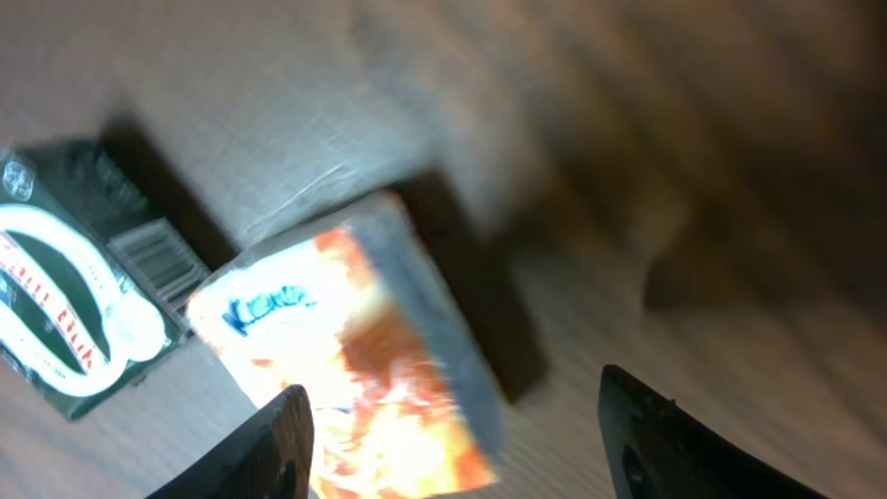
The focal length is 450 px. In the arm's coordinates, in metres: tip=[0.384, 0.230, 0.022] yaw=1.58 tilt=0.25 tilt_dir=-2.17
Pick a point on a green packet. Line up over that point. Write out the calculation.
Green packet: at (103, 269)
Where the gripper would land: (446, 388)
Gap right in the image ≈ -0.089 m
Gap up in the image ≈ 0.023 m
Image right, in the arm's axes = (cos(yaw), sin(yaw)) = (cos(1.58), sin(1.58)) = (-0.009, 1.000)
Image up, in the arm's axes = (-sin(yaw), cos(yaw)) = (-1.000, -0.009)
Move = gap right × image right + gap up × image up = -0.089 × (-0.009, 1.000) + 0.023 × (-1.000, -0.009) = (-0.022, -0.089) m
New position = tip + move = (0.384, 0.230) + (-0.022, -0.089) = (0.362, 0.141) m
Distance to move = √((-0.022)² + (-0.089)²) = 0.092 m
Lined up already (within 0.02 m)? 0.092 ≥ 0.02, so no
